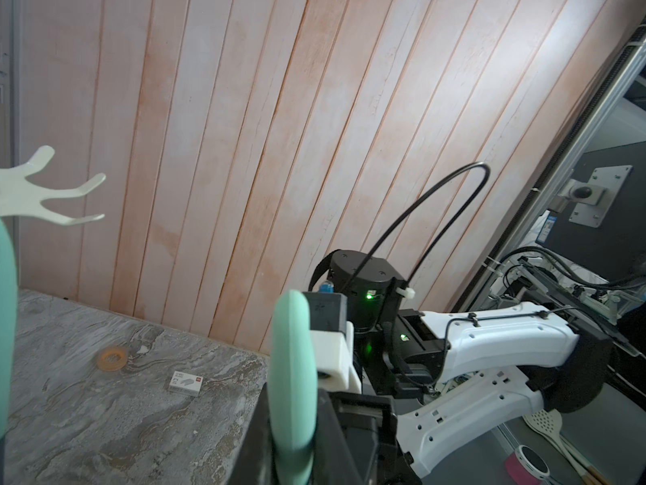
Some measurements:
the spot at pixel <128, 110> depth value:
477 millimetres
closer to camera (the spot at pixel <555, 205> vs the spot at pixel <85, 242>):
the spot at pixel <85, 242>
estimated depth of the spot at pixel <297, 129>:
543 millimetres
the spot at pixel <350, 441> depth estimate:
70 millimetres
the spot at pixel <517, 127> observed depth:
601 millimetres
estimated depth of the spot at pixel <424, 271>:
688 millimetres
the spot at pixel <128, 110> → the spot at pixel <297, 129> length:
317 millimetres
